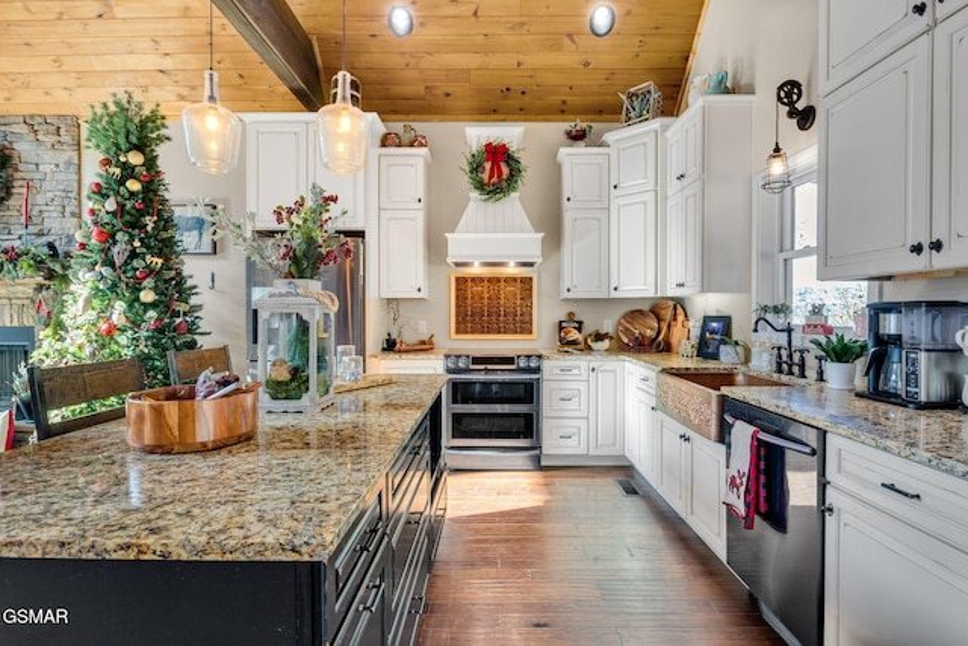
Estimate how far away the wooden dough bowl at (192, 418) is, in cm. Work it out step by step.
Opposite edges: (125, 421), (259, 418)
Real size ~ 30.6 cm
Size in pixels = sqrt((259 - 125)**2 + (421 - 418)**2) = 134 px
Focal length ~ 500 px
Distance = focal length * real size / size in pixels = 500 * 30.6 / 134 = 114.2 cm
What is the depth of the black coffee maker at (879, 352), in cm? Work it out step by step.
Opposite edges: (883, 303), (880, 399)
Real size ~ 35.8 cm
Size in pixels = sqrt((883 - 880)**2 + (399 - 303)**2) = 96 px
Distance = focal length * real size / size in pixels = 500 * 35.8 / 96 = 186.5 cm
